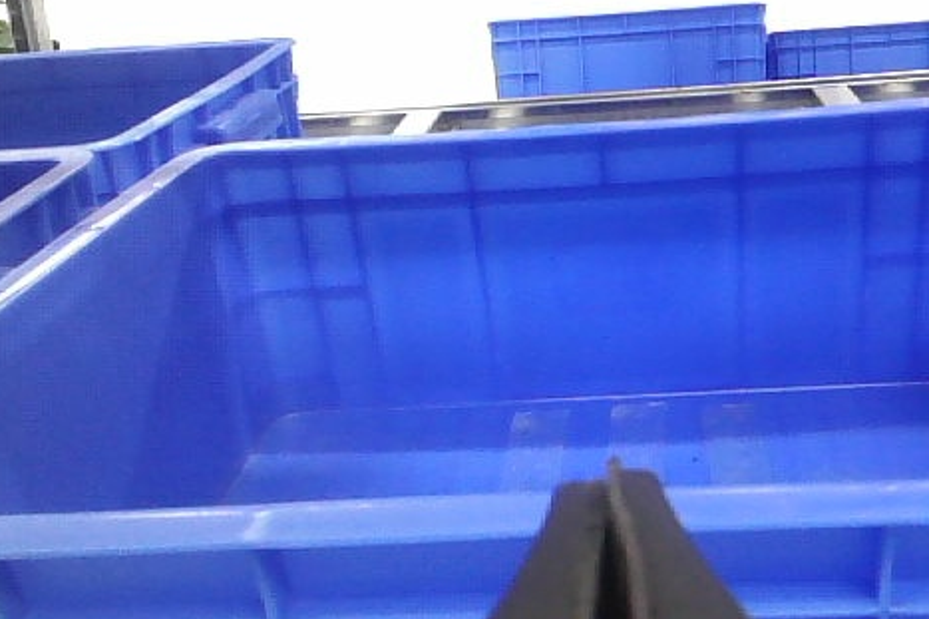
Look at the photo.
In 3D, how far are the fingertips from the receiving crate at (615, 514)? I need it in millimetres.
18

